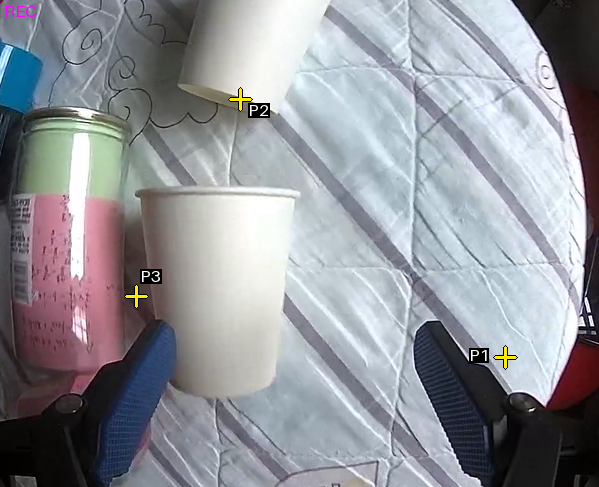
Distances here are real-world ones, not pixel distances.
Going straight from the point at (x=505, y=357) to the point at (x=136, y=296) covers 21.2 centimeters.
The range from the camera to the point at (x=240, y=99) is 16.1 centimeters.
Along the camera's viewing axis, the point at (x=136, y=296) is 20.7 centimeters out.
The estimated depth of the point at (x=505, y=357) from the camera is 18.4 centimeters.
